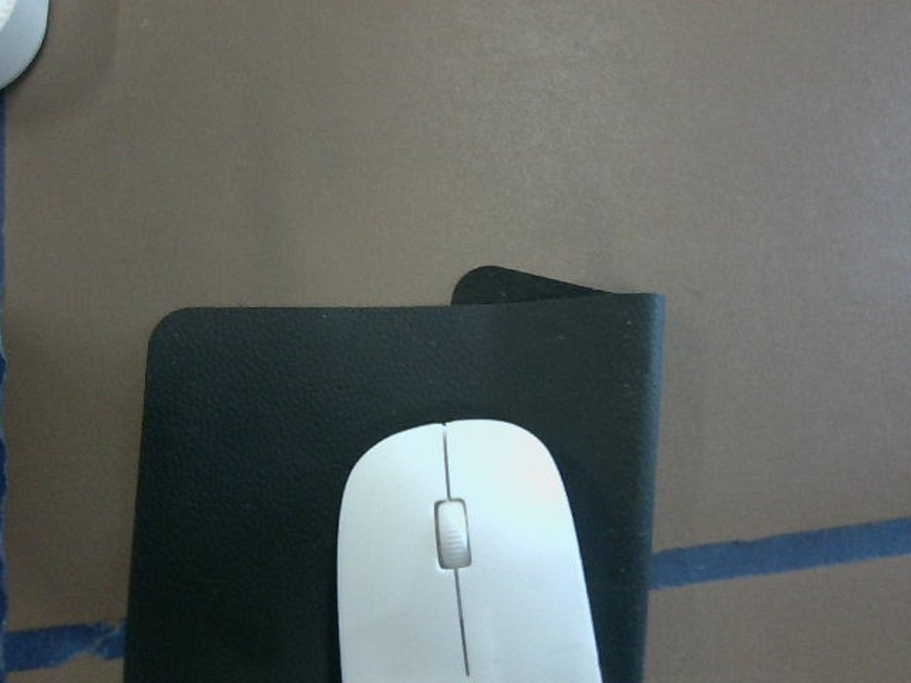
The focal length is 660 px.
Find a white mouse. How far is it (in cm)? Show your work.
Location: (463, 579)
Opposite edges: (338, 551), (578, 551)
Span in pixels = 578 - 338 = 240 px
Physical span: about 5.6 cm
Depth = focal length * physical span / span in pixels = 660 * 5.6 / 240 = 15.4 cm
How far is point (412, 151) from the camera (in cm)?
19.9
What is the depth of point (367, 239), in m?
0.193
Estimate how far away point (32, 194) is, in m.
0.191
